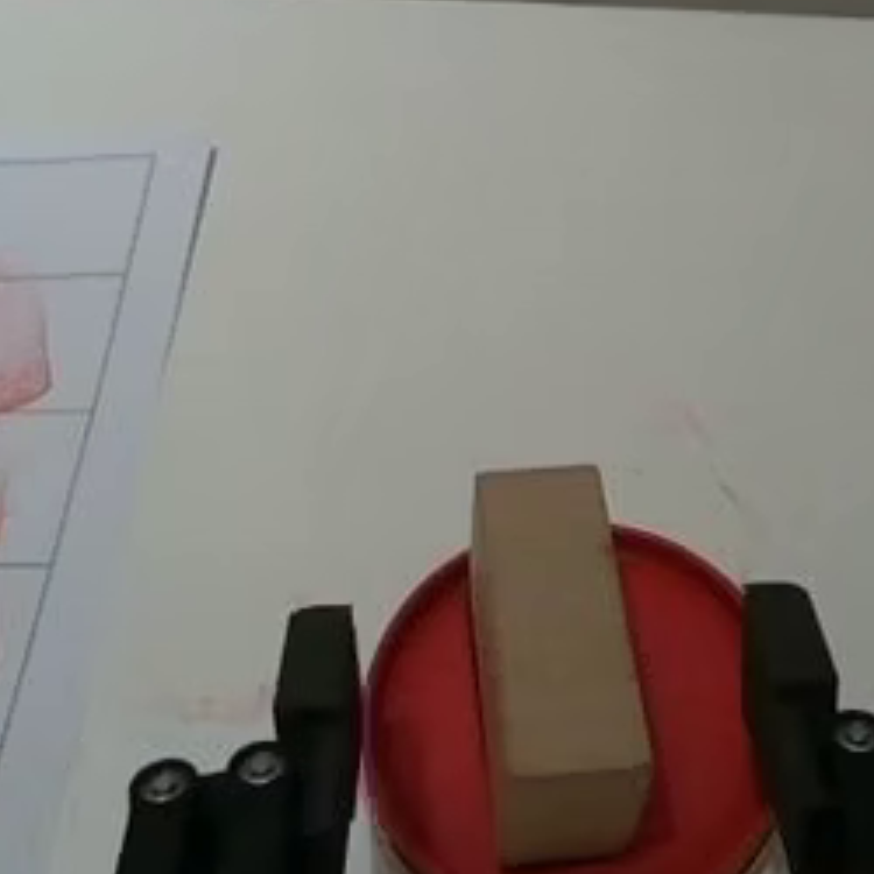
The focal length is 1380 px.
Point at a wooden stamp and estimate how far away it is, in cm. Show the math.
Pixel: (554, 589)
Opposite edges: (537, 470), (581, 863)
Size in the image = sqrt((581 - 537)**2 + (863 - 470)**2) = 395 px
Physical size ~ 5.4 cm
Depth = focal length * physical size / size in the image = 1380 * 5.4 / 395 = 18.9 cm
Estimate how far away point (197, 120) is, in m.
0.314
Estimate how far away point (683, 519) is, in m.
0.247
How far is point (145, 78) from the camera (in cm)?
32.4
